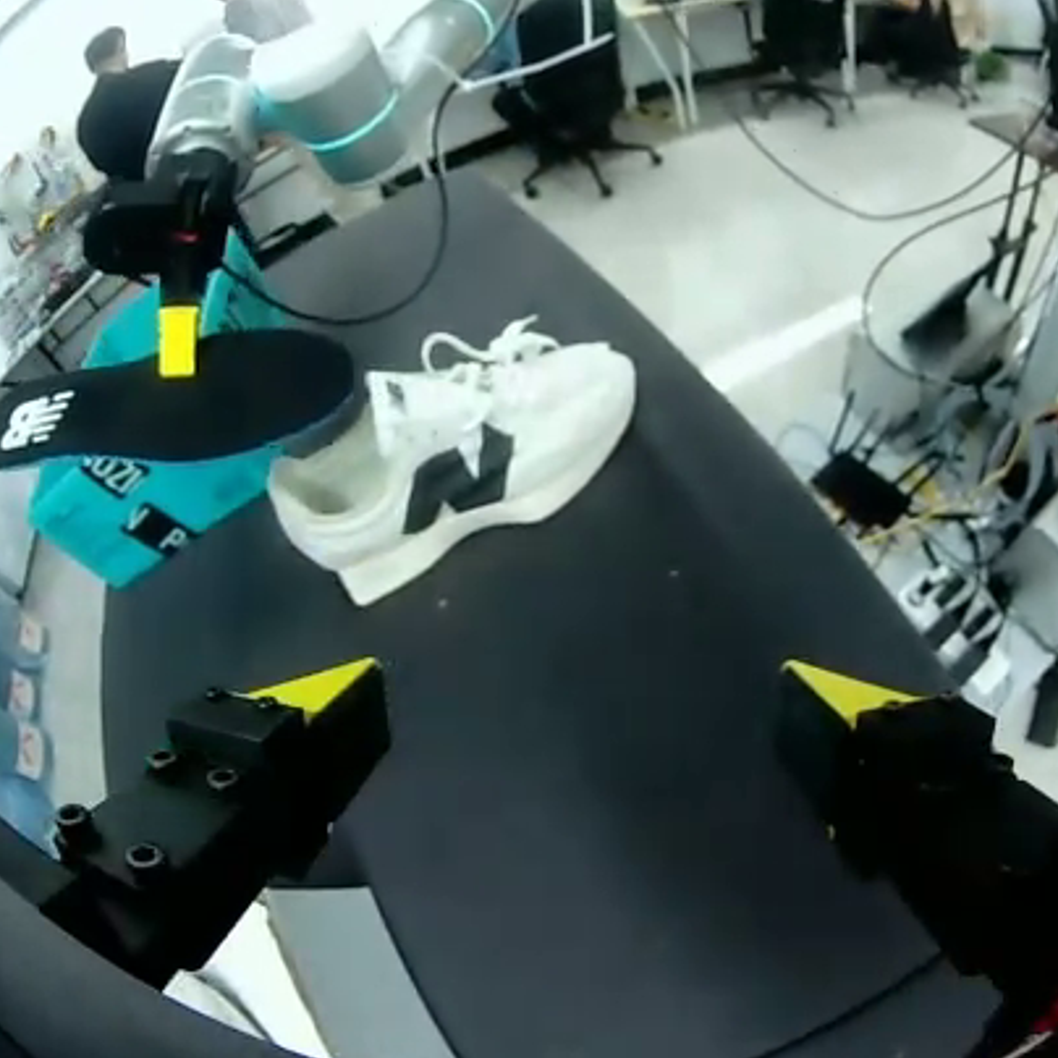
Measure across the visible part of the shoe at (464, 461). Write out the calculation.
Actual size ≈ 12.3 cm
Edge pixels: (421, 373), (495, 526)
Apparent size = √((495 - 421)² + (526 - 373)²) = 170 px
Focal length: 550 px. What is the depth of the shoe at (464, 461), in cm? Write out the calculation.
Distance from the camera = focal length × actual size / apparent size = 550 × 12.3 / 170 = 39.8 cm
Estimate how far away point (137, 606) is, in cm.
44.5
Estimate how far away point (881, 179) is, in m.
2.064
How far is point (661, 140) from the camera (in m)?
2.639
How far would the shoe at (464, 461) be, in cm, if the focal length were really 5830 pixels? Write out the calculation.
Distance from the camera = focal length × actual size / apparent size = 5830 × 12.3 / 170 = 421.8 cm
